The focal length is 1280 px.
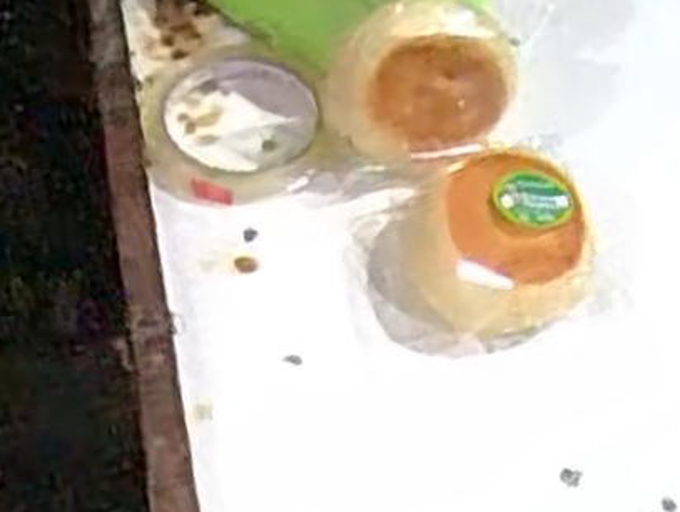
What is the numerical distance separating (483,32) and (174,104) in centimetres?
16.9

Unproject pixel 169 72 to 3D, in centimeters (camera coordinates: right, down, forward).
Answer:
(-8.9, -9.6, 67.8)

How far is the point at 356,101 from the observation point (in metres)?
0.608

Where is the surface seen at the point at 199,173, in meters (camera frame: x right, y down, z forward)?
(-0.069, -0.041, 0.639)

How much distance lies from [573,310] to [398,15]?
0.156 m

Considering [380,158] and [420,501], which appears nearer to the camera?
[420,501]

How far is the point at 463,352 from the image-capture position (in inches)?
22.79

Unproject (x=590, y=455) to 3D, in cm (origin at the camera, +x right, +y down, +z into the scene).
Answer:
(10.8, 8.6, 55.2)

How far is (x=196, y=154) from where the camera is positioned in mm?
647

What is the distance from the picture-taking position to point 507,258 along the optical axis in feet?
1.901

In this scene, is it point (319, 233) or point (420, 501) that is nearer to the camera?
point (420, 501)

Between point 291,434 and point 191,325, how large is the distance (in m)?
0.071

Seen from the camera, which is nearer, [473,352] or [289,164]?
[473,352]

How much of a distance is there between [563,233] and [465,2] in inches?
4.60

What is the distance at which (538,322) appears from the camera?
0.579m

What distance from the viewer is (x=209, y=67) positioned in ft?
2.208

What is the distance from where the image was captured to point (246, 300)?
1.958 ft

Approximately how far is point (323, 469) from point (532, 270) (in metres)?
0.129

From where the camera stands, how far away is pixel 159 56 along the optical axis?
0.686 metres

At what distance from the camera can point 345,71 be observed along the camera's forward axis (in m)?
0.603

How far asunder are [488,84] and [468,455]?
0.573 ft
